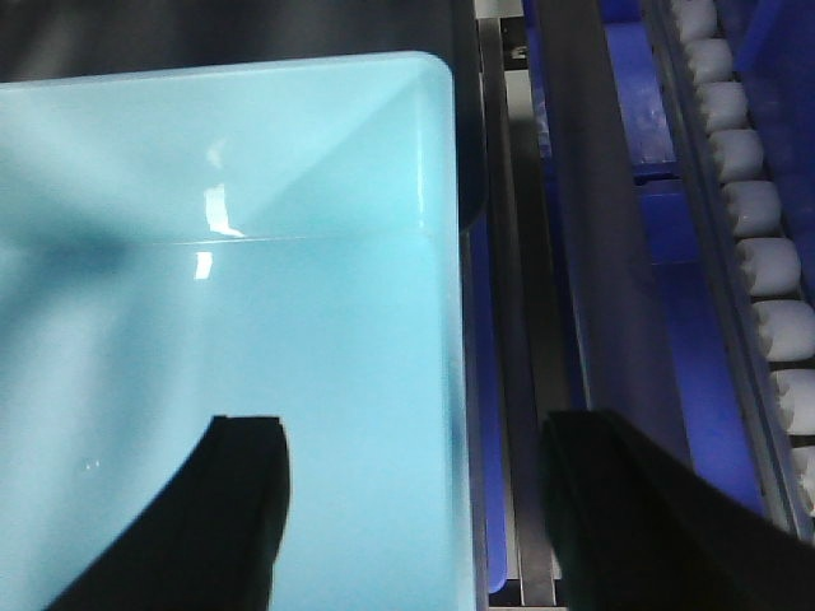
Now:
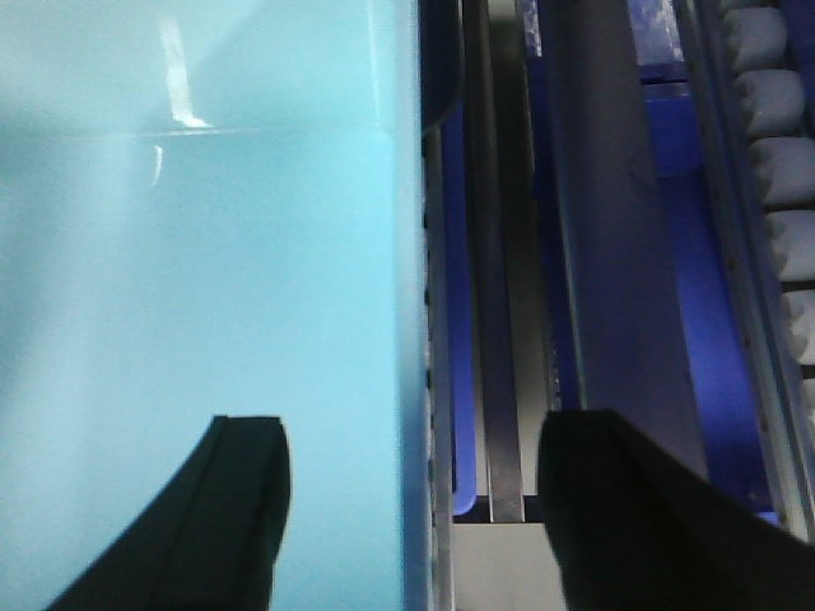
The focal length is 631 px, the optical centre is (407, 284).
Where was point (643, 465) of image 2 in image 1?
on the gripper
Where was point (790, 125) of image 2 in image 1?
[770, 227]
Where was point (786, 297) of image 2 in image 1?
[773, 375]
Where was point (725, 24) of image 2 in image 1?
[710, 143]
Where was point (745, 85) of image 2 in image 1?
[729, 194]
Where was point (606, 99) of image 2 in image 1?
[609, 208]
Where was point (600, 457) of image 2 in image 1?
on the gripper
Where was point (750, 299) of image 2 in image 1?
[743, 377]
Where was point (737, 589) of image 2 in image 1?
on the gripper
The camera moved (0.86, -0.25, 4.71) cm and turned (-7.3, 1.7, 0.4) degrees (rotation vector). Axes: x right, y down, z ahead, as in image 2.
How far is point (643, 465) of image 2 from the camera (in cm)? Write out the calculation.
Match in image 1: it moves with the camera, so can't triangulate
Estimated depth ≈ 9.1 cm
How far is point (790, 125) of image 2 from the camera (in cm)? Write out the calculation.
Match in image 1: (770, 227)
Lens distortion: small
With the camera's turn undone = (770, 227) rotated by (7.3, -1.7, -0.4) degrees = (752, 144)
Shift in x = 752 - 790 = -38 px
Pixels from centre = 752 - 407 = 345 px
Depth = (focal length × move right - pixels from centre × move ahead) / shift = (631 × 0.86 - 345 × 4.71) / (-38) = (542.66 - 1624.95) / (-38) = -1082.29 / (-38) = 28.5 cm
